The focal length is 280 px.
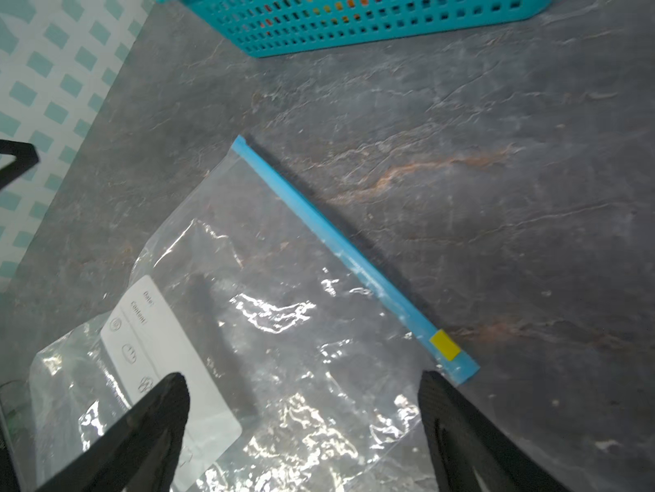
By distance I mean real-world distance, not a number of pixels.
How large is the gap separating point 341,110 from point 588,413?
237 millimetres

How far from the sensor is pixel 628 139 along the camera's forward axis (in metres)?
0.161

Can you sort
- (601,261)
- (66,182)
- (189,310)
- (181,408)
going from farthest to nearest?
(66,182), (189,310), (601,261), (181,408)

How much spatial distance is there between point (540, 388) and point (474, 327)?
3.6cm

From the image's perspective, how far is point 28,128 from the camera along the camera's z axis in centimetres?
46.1

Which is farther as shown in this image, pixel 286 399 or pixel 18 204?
pixel 18 204

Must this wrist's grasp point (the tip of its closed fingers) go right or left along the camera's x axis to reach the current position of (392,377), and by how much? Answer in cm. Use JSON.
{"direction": "right", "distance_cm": 4.8}

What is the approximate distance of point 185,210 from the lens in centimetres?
29.5

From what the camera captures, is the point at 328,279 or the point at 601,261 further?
the point at 328,279

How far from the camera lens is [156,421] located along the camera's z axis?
75mm

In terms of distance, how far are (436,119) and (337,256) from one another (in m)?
0.119

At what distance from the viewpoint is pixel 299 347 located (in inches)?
7.93

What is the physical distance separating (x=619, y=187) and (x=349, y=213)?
5.78 inches

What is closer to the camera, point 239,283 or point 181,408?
point 181,408

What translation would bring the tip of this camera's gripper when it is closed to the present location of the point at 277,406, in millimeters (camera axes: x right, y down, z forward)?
(-26, 59, 100)

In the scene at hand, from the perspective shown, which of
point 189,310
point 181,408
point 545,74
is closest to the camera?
point 181,408

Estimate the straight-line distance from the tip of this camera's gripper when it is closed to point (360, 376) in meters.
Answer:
0.095

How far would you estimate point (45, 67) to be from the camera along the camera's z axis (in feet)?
1.505

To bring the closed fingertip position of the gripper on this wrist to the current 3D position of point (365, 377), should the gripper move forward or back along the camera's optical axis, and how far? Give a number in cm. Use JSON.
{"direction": "forward", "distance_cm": 8.4}

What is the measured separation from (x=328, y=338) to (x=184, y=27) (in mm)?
516

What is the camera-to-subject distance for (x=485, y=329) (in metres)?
0.163

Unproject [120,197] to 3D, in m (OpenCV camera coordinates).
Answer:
(-0.294, -0.065, 0.362)

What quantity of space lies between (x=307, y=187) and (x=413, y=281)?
112 millimetres

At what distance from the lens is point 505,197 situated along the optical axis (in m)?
0.176

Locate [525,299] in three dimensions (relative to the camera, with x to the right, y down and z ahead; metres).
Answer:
(0.106, 0.026, 0.160)

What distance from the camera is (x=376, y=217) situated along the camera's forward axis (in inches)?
8.07

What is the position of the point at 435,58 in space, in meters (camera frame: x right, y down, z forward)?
(0.084, -0.138, 0.220)
